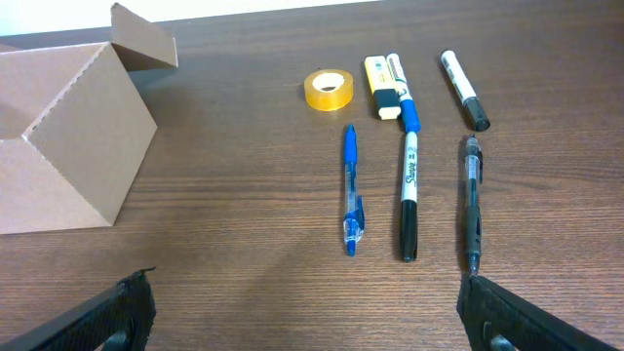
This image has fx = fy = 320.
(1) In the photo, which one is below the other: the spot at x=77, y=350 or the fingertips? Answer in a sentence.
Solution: The spot at x=77, y=350 appears below the fingertips in the photo.
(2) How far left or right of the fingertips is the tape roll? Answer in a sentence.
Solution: Laterally, the tape roll lies away from the gripper tips by 1.9cm to the right.
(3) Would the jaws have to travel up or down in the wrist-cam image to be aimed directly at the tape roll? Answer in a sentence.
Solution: In the wrist camera image, pointing straight at the tape roll requires the gripper to move up.
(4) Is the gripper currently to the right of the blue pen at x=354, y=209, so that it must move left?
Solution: No
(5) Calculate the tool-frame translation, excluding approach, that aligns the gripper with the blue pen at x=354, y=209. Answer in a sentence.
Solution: Aligning the claw with the blue pen at x=354, y=209 in gripper coordinates takes 3.5cm to the right and 5.9cm down.
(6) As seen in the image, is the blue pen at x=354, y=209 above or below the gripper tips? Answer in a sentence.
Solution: The blue pen at x=354, y=209 appears above the gripper tips in the image.
